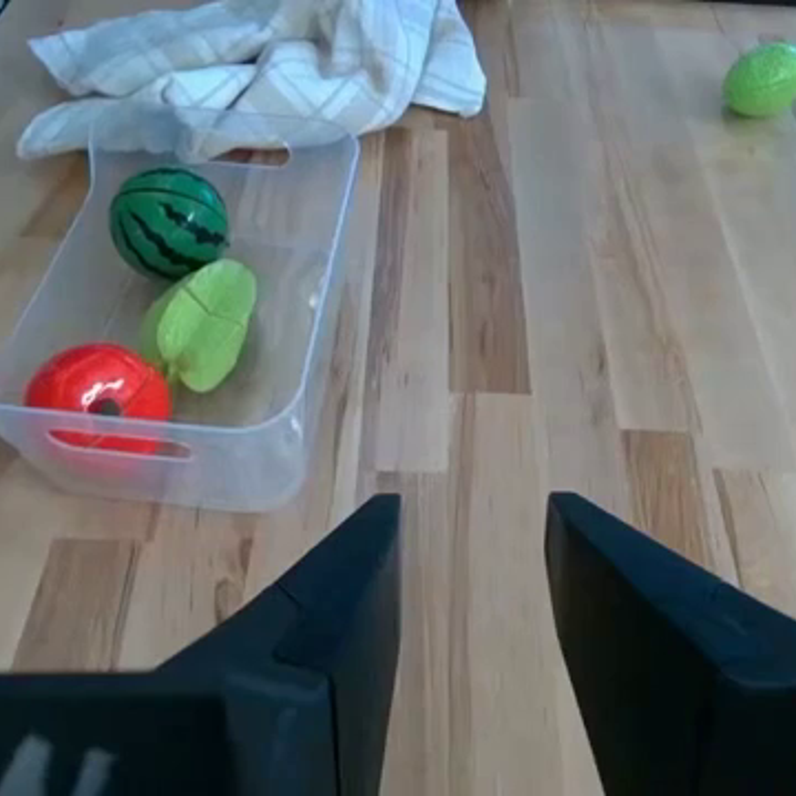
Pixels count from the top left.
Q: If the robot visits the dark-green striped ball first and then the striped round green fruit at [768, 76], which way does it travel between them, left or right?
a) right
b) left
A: a
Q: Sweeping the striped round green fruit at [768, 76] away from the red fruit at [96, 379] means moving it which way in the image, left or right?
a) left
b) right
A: b
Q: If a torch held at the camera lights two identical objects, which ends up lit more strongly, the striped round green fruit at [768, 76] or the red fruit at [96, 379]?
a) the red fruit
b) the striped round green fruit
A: a
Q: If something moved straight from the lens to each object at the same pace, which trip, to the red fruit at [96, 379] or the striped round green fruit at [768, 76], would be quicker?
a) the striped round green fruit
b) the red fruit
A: b
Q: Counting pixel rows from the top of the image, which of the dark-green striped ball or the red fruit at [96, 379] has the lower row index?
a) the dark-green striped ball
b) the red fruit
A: a
